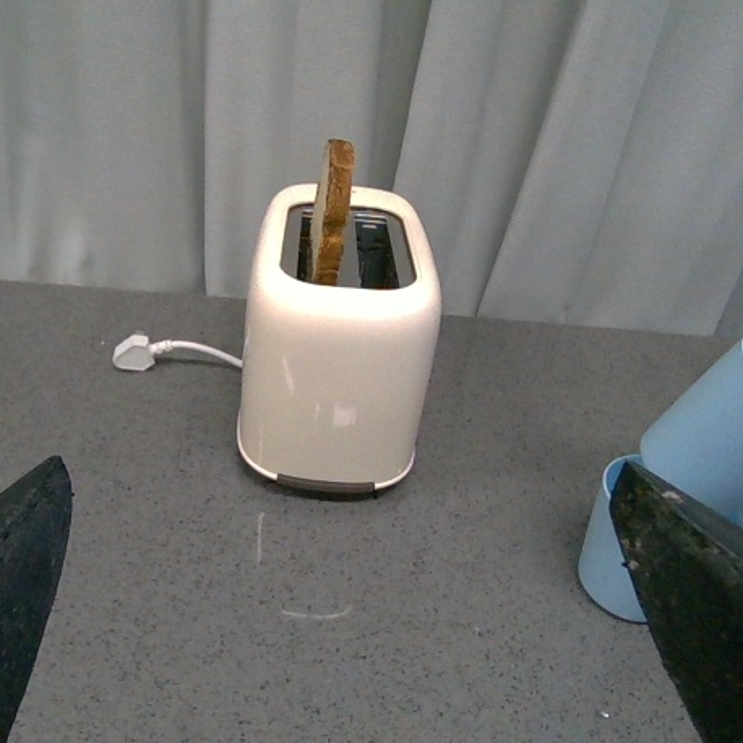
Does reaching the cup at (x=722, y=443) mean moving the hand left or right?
Right, judging by the image.

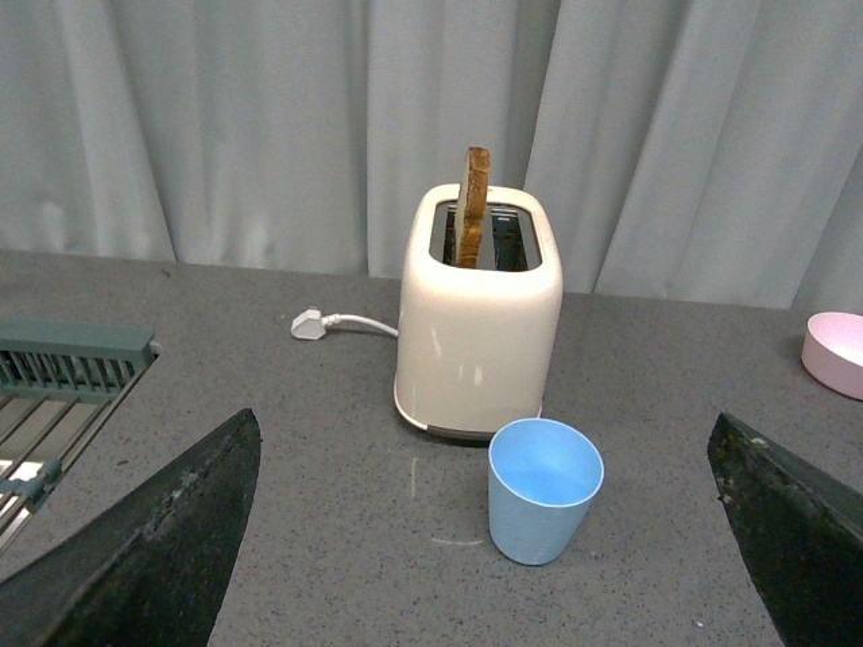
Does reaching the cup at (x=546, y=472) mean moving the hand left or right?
Right, judging by the image.

